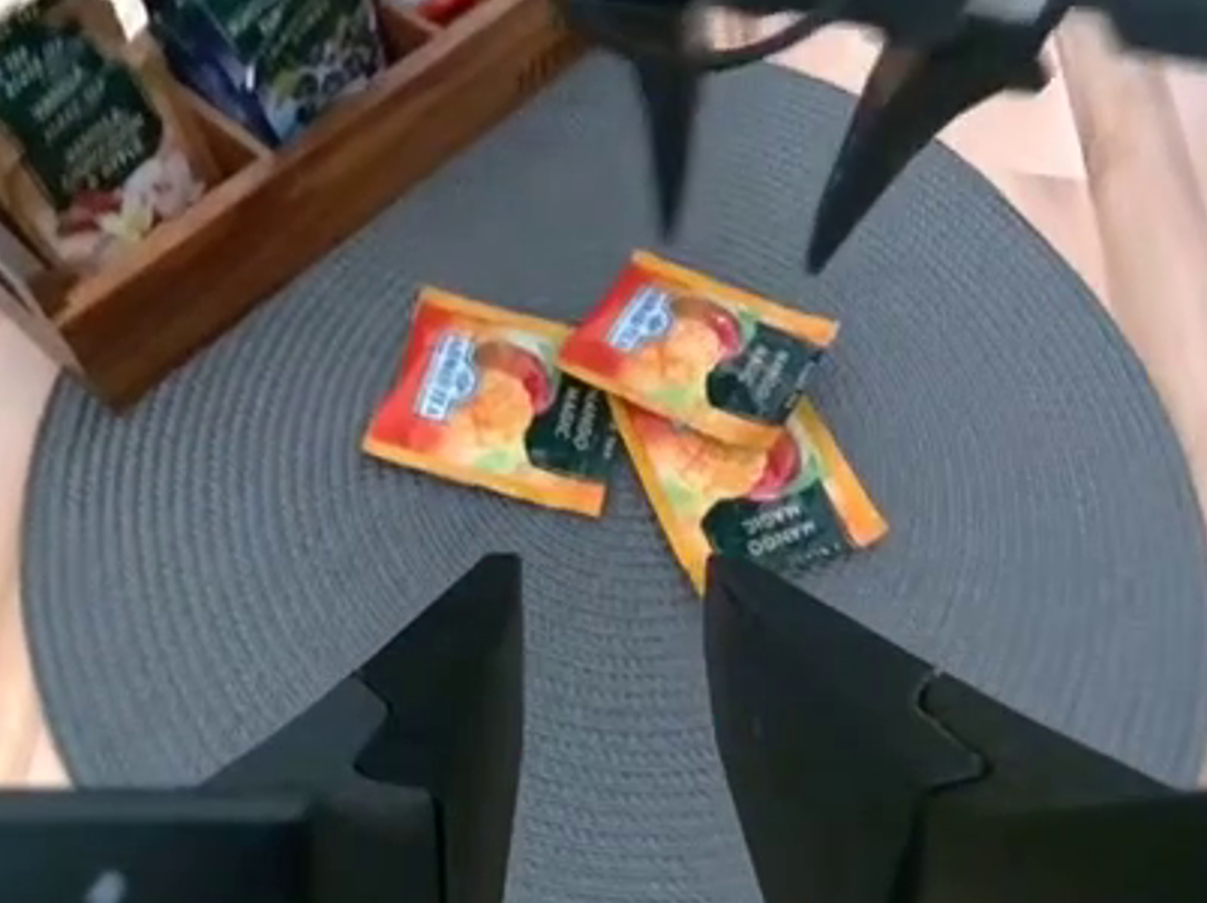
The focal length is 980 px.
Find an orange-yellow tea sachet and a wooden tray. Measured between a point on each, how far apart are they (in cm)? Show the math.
Orange-yellow tea sachet: pixel (484, 421), depth ≈ 30.9 cm
Wooden tray: pixel (118, 322), depth ≈ 28.3 cm
Difference in the image plane ≈ 11.0 cm
Depth difference = 30.9 - 28.3 = 2.6 cm
Distance = √(difference in the image plane² + depth difference²) = √(11.0² + 2.6²) = 11.3 cm
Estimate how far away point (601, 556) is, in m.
0.295
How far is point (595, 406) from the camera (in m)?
0.316
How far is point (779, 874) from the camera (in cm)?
8.5
